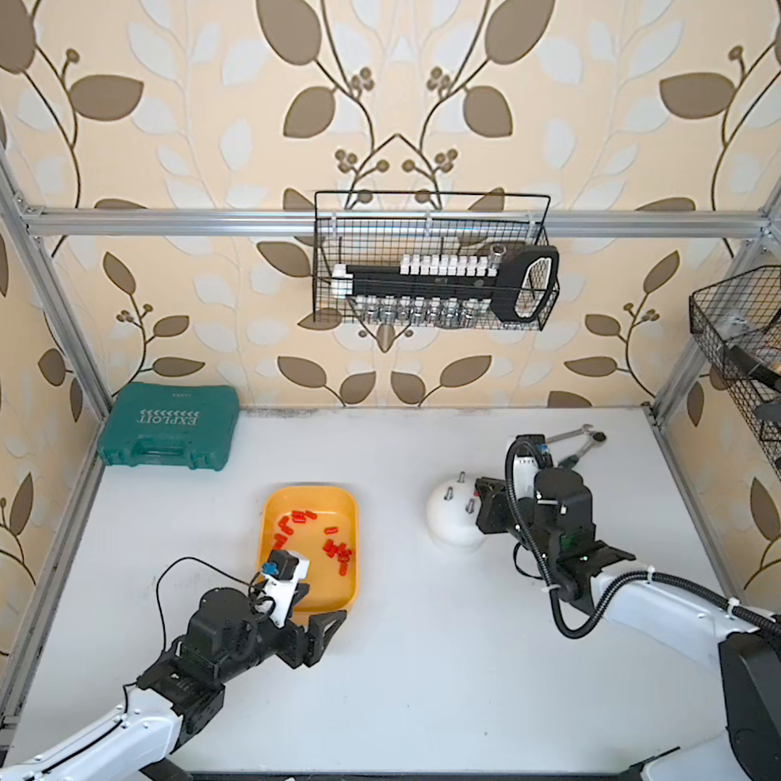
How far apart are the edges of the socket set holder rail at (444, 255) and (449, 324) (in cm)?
10.8
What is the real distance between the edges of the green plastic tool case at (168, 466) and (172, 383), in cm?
18.9
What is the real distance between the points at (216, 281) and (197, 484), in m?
0.373
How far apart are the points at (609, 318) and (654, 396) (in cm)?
25.2
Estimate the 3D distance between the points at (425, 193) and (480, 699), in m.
0.777
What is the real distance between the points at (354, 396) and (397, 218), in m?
0.409
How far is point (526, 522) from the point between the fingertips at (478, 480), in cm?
14.5
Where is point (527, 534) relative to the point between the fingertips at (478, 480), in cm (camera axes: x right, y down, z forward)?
3.1, 6.7, -14.6
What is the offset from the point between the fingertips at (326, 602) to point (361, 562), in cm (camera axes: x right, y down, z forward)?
5.5, -2.6, 19.6
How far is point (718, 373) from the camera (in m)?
0.836
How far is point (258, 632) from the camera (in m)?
0.721
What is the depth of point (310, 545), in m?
1.023
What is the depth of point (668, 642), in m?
0.561
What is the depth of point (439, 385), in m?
1.225
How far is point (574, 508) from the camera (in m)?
0.677
